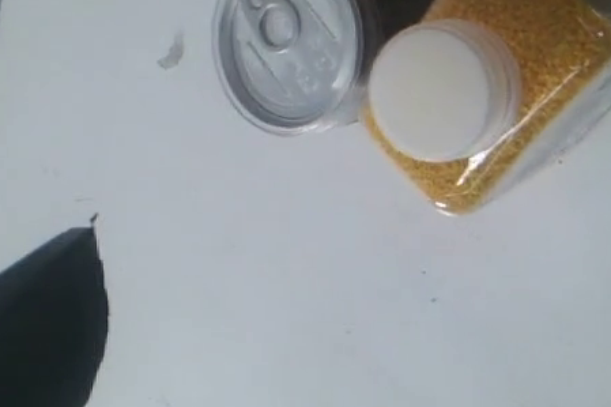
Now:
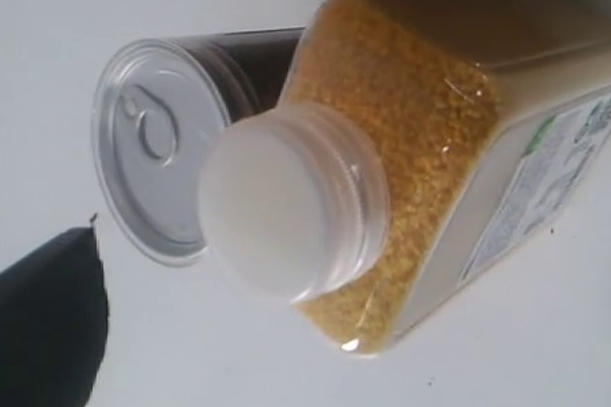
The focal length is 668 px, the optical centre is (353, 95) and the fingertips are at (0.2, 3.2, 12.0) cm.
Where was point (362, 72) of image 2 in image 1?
[507, 3]
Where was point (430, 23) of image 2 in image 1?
out of view
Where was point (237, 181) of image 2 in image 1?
[413, 68]
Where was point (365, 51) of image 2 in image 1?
out of view
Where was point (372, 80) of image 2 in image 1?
[514, 11]
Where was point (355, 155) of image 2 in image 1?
[507, 64]
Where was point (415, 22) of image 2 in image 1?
out of view
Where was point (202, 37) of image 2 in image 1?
out of view
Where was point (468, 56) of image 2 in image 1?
[594, 5]
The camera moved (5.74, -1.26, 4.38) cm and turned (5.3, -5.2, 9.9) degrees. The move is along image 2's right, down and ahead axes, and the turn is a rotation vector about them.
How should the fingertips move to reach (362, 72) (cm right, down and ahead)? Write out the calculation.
Same point in image 1: (507, 3)
Lens distortion: small
Corrected for the turn = (507, 3) rotated by (-5.3, 5.2, -9.9) degrees = (557, 33)
Parallax in x = 557 - 362 = 195 px
Pixels from centre = 557 - 353 = 204 px
Depth = (focal length * move right - pixels from centre * move ahead) / parallax = (668 * 5.74 - 204 * 4.38) / 195 = (3834.32 - 893.52) / 195 = 2940.8 / 195 = 15.1 cm
Right of the camera = (x - centre x) * depth / focal length = (362 - 353) * 15.1 / 668 = 0.2 cm
Down from the camera = (y - centre y) * depth / focal length = (72 - 95) * 15.1 / 668 = -0.5 cm
From the fingertips = (right, down, depth) - fingertips = (0.2, -0.5, 15.1) - (0.2, 3.2, 12.0) = (0.0, -3.7, 3.1) cm
Between the fingers? no
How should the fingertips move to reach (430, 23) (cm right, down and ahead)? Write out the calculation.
Same point in image 1: out of view, so can't triangulate
Depth ≈ 15.6 cm
Right of the camera = (x - centre x) * depth / focal length = (430 - 353) * 15.6 / 668 = 1.8 cm
Down from the camera = (y - centre y) * depth / focal length = (23 - 95) * 15.6 / 668 = -1.7 cm
From the fingertips = (right, down, depth) - fingertips = (1.8, -1.7, 15.6) - (0.2, 3.2, 12.0) = (1.6, -4.9, 3.6) cm
Between the fingers? no
